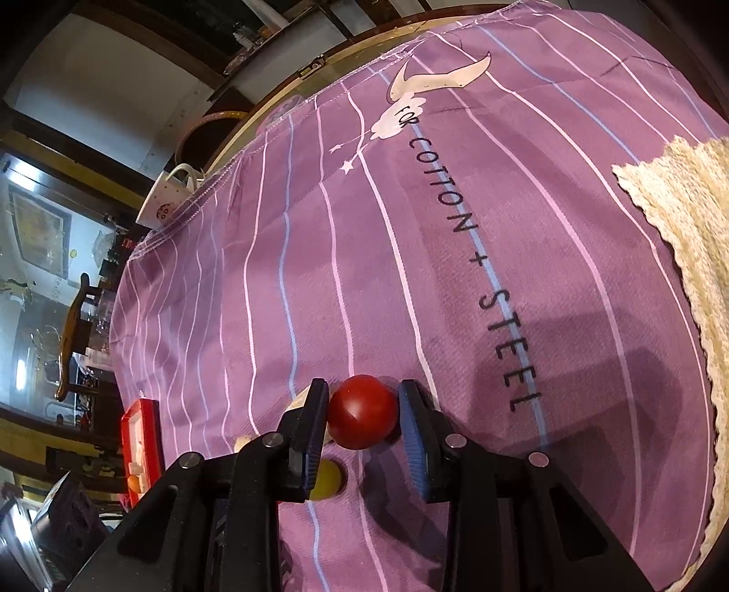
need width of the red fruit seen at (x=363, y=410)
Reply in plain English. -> That'd be about 0.03 m.
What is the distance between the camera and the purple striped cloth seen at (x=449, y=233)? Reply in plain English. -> The camera is 0.13 m from the purple striped cloth seen at (x=449, y=233).
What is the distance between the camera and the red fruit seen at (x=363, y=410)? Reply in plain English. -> The camera is 0.11 m from the red fruit seen at (x=363, y=410).
